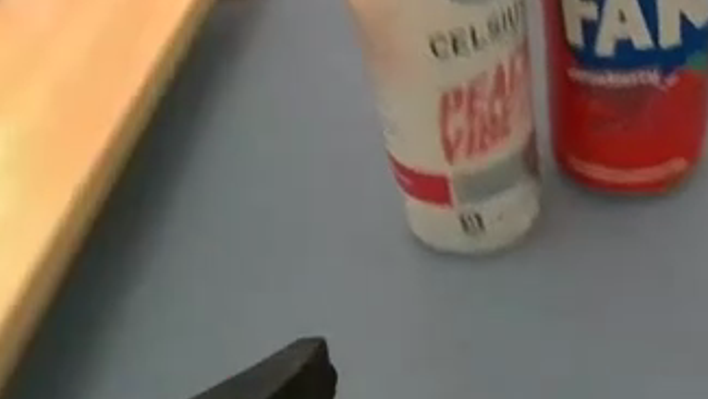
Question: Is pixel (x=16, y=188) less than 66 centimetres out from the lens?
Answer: yep

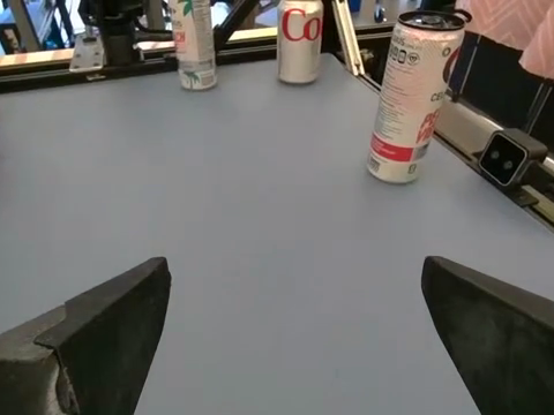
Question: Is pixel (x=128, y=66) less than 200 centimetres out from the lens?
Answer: yep

